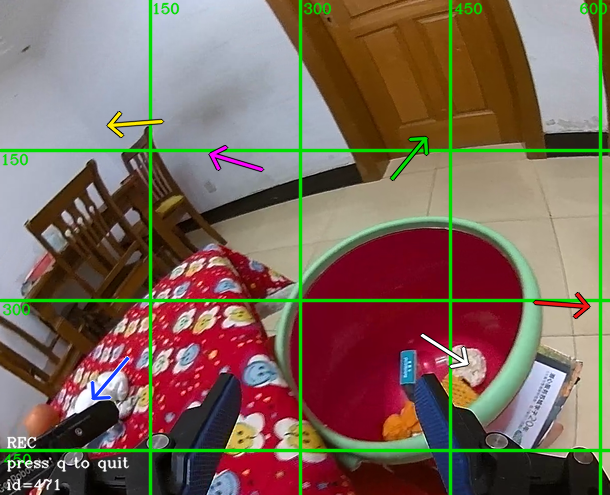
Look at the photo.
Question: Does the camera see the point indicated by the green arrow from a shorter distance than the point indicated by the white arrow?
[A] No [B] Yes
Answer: A

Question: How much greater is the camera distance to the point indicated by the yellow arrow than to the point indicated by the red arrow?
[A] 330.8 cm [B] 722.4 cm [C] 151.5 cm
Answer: C

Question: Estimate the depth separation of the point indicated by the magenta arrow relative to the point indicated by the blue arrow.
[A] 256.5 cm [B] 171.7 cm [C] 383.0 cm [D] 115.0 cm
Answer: B

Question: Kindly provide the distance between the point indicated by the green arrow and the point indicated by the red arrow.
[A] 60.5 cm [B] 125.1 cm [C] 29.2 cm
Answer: B

